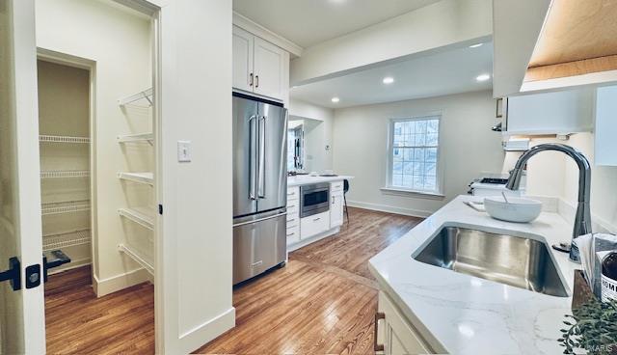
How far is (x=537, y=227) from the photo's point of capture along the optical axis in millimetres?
1359

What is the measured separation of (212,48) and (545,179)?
2.52 metres

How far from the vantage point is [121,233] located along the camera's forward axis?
241cm

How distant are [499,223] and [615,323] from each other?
1.20 meters

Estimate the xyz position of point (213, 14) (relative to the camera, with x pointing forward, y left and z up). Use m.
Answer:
(1.65, 0.61, 1.04)

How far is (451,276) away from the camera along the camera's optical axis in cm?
78

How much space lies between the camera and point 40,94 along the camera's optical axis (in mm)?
2510

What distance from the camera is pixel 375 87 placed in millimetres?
4625

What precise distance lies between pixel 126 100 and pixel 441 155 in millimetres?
5286

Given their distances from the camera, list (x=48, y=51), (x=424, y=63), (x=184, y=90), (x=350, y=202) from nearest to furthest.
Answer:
(x=184, y=90) < (x=48, y=51) < (x=424, y=63) < (x=350, y=202)

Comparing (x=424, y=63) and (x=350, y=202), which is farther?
(x=350, y=202)

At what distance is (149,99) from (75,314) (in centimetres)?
175

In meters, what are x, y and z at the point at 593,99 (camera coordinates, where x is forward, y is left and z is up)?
(1.07, -1.18, 0.32)

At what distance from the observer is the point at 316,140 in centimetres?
667

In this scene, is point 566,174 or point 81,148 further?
point 81,148

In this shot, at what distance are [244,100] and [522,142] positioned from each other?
10.1ft

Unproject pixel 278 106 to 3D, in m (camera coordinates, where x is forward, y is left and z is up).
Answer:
(2.75, 0.32, 0.75)

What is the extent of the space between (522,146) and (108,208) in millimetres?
4422

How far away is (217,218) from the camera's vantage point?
176cm

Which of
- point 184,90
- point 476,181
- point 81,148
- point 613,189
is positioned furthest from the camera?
point 476,181

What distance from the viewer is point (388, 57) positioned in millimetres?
2357

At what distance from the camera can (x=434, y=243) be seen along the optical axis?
1.25 m

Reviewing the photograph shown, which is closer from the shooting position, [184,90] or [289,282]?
[184,90]
